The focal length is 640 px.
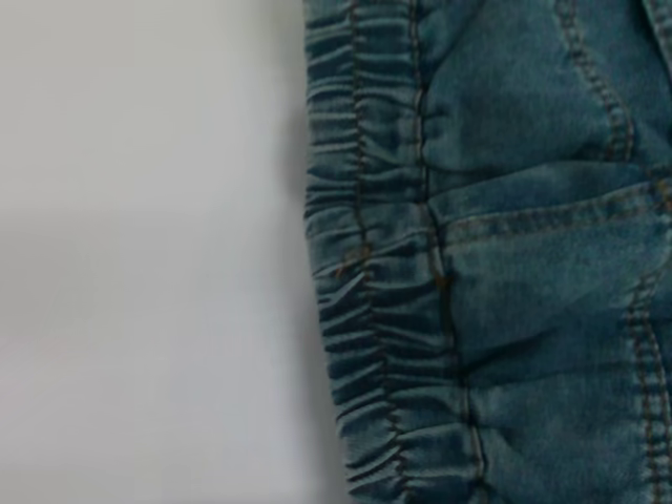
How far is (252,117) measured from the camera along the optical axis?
0.26m

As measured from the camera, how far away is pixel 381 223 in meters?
0.24

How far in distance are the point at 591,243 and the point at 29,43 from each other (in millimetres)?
232

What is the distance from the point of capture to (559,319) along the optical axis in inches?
8.83

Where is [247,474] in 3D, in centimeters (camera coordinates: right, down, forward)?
(-2.8, 7.7, 22.5)

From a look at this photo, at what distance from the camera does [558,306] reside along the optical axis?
220 millimetres

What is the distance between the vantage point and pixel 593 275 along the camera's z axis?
0.22m

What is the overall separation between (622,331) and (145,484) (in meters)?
0.18

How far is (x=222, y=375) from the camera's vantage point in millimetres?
232

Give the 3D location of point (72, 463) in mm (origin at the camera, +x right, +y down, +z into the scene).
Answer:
(-90, 73, 227)

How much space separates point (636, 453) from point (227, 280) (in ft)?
0.51

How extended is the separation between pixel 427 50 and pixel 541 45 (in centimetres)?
4.3

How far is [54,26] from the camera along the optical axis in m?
0.27

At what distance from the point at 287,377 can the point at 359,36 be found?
13.7cm

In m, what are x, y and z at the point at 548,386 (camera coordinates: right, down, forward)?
(0.077, 0.046, 0.225)

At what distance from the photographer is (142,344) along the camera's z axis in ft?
0.77

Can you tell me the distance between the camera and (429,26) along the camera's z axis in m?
0.26

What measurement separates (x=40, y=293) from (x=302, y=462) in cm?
11.6
